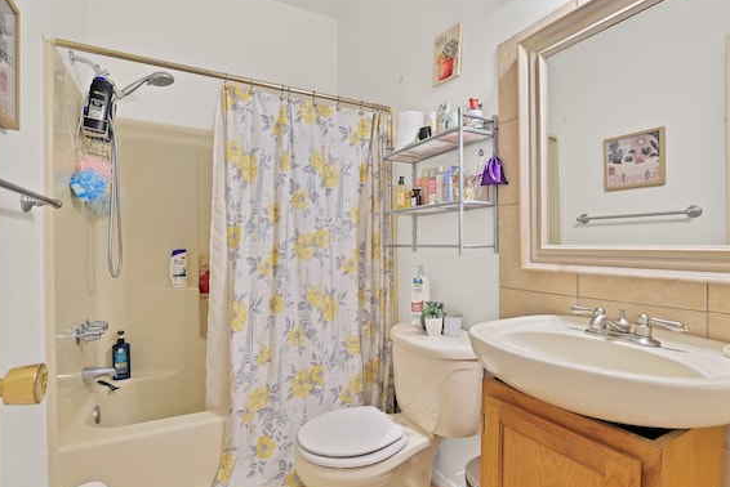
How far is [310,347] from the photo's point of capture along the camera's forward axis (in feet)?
6.03

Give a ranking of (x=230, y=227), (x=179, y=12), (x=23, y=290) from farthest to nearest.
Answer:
(x=179, y=12)
(x=230, y=227)
(x=23, y=290)

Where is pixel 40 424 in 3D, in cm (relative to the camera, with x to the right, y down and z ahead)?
(-106, 59, 121)

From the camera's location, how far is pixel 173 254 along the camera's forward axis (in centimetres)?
223

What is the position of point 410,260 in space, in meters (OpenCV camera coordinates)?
(0.24, 0.09, 2.01)

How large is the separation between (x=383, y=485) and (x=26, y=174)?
1562 mm

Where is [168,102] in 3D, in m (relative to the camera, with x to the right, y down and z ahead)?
(-1.15, -0.82, 2.24)

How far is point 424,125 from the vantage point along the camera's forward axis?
1.82m

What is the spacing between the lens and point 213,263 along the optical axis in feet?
5.56

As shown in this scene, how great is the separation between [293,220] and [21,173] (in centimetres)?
99

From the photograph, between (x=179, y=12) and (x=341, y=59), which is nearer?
(x=179, y=12)

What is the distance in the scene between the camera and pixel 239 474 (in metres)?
1.65

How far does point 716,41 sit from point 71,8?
2.34 m

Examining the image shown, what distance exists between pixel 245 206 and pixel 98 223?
943 millimetres

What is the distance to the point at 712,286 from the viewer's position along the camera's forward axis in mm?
920

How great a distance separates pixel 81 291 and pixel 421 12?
6.83 ft

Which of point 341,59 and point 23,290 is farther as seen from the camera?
point 341,59

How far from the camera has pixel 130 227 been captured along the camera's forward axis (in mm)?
2154

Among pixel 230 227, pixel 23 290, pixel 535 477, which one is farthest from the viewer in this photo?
pixel 230 227

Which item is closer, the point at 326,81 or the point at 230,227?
the point at 230,227

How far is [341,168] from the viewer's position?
1949 millimetres

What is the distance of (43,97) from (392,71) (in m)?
1.57

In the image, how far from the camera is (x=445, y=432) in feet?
4.56
